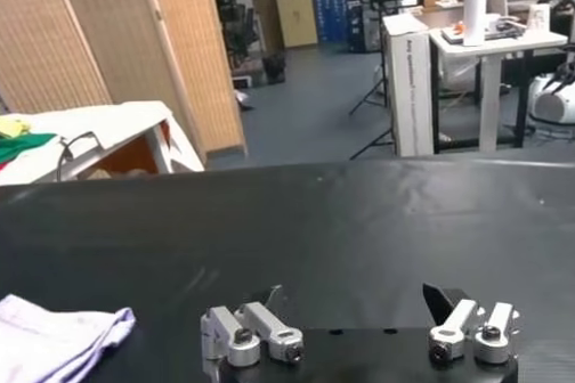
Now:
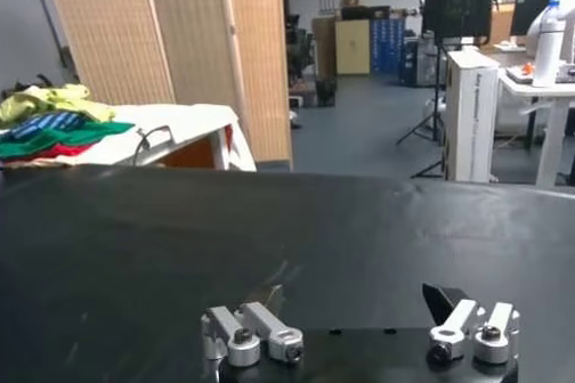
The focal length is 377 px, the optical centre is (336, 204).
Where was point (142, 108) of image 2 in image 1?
[63, 115]
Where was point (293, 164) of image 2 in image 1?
[248, 149]
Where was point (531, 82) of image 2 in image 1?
[462, 42]
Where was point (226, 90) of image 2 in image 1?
[163, 80]
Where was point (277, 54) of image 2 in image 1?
[212, 35]
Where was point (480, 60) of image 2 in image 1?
[411, 25]
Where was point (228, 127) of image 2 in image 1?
[163, 122]
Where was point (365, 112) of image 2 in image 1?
[316, 84]
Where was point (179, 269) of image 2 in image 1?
[94, 293]
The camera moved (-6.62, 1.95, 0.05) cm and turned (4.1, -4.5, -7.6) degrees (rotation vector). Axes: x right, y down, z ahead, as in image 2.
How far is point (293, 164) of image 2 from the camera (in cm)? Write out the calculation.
Match in image 1: (248, 149)
Lens distortion: small
Corrected for the turn = (248, 149) rotated by (-4.1, 4.5, 7.6) degrees = (285, 168)
Parallax in x = 285 − 293 = -8 px, too small to triangulate
Estimated depth ≈ 302.0 cm
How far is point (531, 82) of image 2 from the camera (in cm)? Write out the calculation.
Match in image 1: (462, 42)
Lens distortion: small
Corrected for the turn = (462, 42) rotated by (-4.1, 4.5, 7.6) degrees = (511, 88)
Parallax in x = 511 − 531 = -20 px
Pixels from centre = 511 − 336 = 175 px
Depth = (focal length × move right − pixels from centre × move ahead) / parallax = (377 × (-6.62) − 175 × 0.05) / (-20) = (-2495.74 − 8.75) / (-20) = -2504.49 / (-20) = 125.2 cm
